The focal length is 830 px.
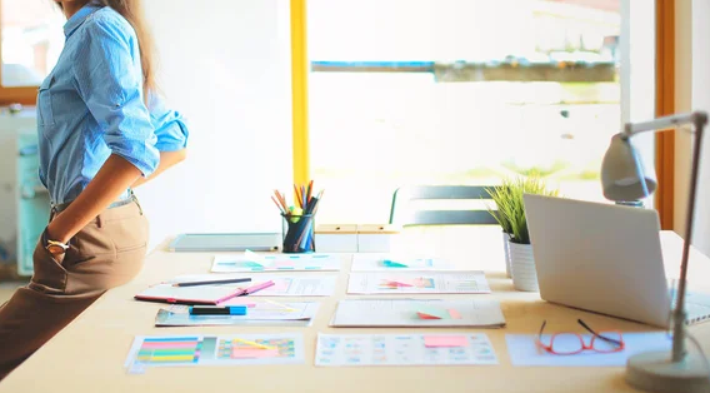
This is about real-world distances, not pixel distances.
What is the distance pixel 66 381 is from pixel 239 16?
2649 millimetres

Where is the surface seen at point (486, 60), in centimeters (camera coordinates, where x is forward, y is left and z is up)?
(386, -61, 63)

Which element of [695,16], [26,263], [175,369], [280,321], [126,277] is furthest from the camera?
[26,263]

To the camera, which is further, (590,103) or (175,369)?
(590,103)

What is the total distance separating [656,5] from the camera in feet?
12.3

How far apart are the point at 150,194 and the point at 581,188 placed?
200cm

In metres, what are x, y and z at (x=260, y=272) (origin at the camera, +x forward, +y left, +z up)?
(2.12, 0.24, -0.19)

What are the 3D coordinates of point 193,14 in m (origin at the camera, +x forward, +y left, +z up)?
(3.73, 0.72, 0.81)

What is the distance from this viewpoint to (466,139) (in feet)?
12.8

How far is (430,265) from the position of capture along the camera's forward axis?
2.18 meters

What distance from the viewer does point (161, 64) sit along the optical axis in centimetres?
374

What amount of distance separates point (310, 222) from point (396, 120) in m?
1.58

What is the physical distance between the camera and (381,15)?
3.85 meters

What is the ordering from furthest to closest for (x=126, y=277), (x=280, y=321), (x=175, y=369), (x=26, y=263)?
(x=26, y=263), (x=126, y=277), (x=280, y=321), (x=175, y=369)

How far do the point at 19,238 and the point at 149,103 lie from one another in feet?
7.90

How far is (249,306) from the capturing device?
1.76 meters

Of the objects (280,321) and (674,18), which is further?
(674,18)

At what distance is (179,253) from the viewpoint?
2411 millimetres

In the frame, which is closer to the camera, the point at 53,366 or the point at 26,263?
the point at 53,366

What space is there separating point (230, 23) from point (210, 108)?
1.28 ft

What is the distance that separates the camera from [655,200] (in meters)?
3.78

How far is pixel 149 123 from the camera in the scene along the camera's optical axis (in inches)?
77.5

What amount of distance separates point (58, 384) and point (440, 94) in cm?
284
